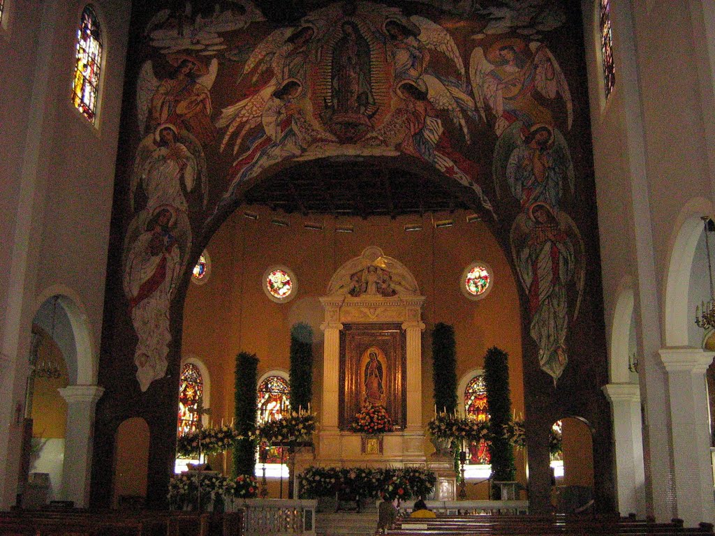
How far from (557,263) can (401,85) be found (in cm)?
527

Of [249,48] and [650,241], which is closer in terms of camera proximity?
[650,241]

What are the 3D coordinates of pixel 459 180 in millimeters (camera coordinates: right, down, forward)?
(2275, -1963, 18500)

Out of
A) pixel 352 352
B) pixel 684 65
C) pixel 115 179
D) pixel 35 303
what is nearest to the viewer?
pixel 684 65

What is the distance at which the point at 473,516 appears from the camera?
1310cm

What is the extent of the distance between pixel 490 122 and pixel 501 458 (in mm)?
9144

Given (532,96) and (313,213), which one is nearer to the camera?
(532,96)

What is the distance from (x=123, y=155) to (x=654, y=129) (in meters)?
11.0

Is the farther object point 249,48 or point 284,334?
point 284,334

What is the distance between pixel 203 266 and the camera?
1015 inches

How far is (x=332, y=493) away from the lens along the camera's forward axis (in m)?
19.5

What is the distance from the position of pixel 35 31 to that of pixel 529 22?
32.8ft

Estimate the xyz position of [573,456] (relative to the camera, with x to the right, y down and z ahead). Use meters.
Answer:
(5.07, 4.41, 19.38)

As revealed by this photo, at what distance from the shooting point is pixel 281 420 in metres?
20.8

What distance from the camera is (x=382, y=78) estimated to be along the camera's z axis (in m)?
18.5

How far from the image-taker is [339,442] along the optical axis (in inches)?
940

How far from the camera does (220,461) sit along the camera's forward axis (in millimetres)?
24812

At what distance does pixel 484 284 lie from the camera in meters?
26.6

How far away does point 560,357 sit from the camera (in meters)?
16.7

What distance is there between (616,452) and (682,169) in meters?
6.31

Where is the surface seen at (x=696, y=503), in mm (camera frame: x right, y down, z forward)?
(4954, 3444, 12070)

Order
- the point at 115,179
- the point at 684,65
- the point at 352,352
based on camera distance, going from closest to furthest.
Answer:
the point at 684,65 < the point at 115,179 < the point at 352,352

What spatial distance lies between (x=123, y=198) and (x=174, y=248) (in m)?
1.52
